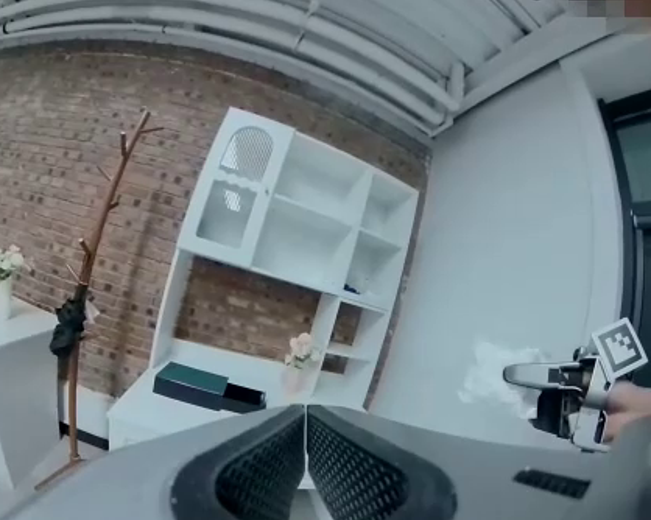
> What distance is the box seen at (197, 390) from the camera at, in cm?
62.9 cm
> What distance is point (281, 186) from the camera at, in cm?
120.9 cm
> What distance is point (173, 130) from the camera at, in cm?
109.8 cm
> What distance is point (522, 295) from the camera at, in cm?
88.8 cm
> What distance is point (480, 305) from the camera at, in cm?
105.7 cm
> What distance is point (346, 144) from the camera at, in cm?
147.6 cm
